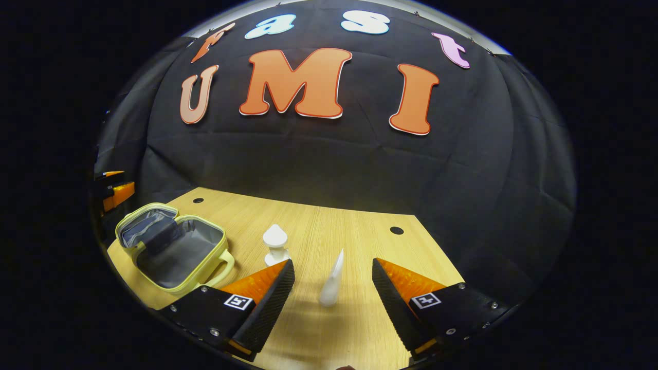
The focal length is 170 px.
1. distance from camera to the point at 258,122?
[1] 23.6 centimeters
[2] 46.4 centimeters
[2] 46.4 centimeters
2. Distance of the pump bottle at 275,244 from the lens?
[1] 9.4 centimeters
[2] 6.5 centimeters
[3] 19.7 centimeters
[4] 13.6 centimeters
[3] 19.7 centimeters
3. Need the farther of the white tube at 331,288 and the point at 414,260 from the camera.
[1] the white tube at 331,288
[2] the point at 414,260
[2] the point at 414,260
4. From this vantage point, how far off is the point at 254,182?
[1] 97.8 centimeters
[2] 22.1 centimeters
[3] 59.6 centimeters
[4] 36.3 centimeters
[3] 59.6 centimeters
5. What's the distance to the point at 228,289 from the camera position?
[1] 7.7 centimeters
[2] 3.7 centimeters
[1] 7.7 centimeters
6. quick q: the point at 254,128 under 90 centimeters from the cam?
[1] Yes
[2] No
[1] Yes
